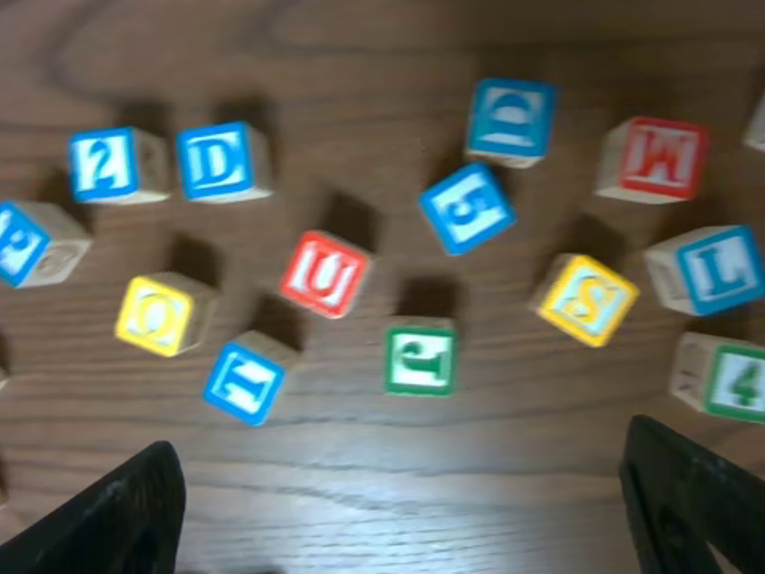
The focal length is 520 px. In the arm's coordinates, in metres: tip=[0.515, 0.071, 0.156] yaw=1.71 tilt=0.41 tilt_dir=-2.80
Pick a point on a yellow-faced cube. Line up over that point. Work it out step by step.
Yellow-faced cube: pixel (585, 297)
Where the gripper would land: (414, 357)
Gap right in the picture ~ 0.071 m
Gap up in the picture ~ 0.026 m
Picture right, in the arm's axes = (cos(yaw), sin(yaw)) = (cos(1.71), sin(1.71)) = (-0.139, 0.990)
Picture up, in the arm's axes = (-sin(yaw), cos(yaw)) = (-0.990, -0.139)
Move = gap right * picture right + gap up * picture up = 0.071 * (-0.139, 0.990) + 0.026 * (-0.990, -0.139) = (-0.036, 0.067) m
Goal = tip + move = (0.515, 0.071) + (-0.036, 0.067) = (0.479, 0.138) m
Length of the move = sqrt((-0.036)**2 + 0.067**2) = 0.076 m
Lined up before moving (within 0.02 m)? 0.076 >= 0.02, so no
